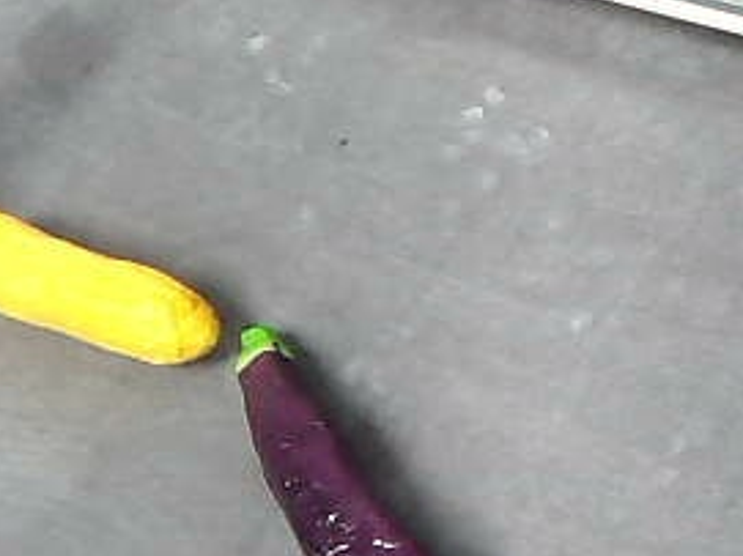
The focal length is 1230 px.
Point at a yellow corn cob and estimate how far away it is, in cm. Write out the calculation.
Position in the image: (124, 308)
Opposite edges: (61, 333), (92, 250)
Apparent span = √((92 - 61)² + (333 - 250)²) = 89 px
Actual span ≈ 3.6 cm
Depth = focal length × actual span / apparent span = 1230 × 3.6 / 89 = 49.8 cm
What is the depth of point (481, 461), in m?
0.456
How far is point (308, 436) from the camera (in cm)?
43.6
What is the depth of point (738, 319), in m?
0.462
